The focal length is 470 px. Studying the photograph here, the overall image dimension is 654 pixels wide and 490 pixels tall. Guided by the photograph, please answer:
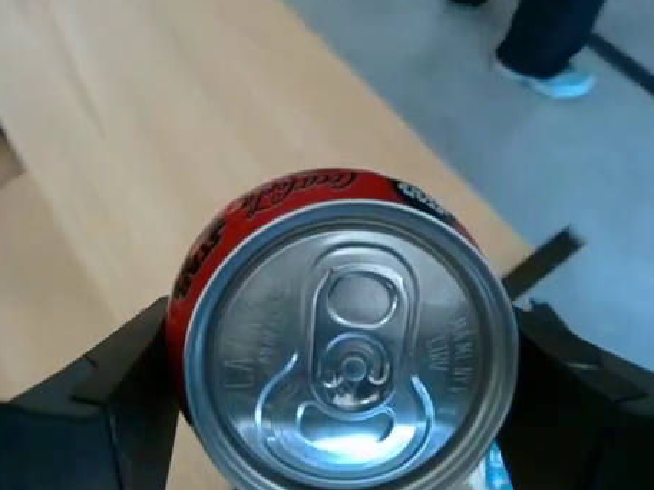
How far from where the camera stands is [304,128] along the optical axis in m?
0.27

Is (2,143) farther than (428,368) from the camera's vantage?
Yes

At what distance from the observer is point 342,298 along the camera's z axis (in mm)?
74

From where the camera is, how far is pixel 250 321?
0.07 metres

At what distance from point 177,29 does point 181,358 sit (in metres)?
0.29

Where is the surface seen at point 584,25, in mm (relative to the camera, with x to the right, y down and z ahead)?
(639, -550, 1232)

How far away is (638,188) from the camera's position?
1.35 meters

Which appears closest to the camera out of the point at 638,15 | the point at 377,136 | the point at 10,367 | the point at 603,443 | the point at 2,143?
the point at 603,443

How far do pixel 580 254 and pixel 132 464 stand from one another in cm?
138.9

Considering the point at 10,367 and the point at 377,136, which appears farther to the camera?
the point at 10,367

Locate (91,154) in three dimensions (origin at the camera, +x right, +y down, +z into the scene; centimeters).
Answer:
(-14.0, -5.4, 26.5)

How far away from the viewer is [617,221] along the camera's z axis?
4.320 feet

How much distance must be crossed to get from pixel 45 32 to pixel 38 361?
25.3cm

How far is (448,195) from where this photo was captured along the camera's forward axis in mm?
261

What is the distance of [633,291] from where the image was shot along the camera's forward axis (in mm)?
1251

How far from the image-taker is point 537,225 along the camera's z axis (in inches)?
51.25

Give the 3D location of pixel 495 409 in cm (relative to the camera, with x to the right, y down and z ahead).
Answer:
(2.7, 2.7, 7.8)

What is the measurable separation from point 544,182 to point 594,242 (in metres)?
0.20

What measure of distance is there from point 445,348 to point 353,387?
16 mm

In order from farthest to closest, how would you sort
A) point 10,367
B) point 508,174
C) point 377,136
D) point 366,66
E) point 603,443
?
point 366,66 > point 508,174 > point 10,367 > point 377,136 > point 603,443

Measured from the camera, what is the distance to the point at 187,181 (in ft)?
0.85

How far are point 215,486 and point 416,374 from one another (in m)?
0.32
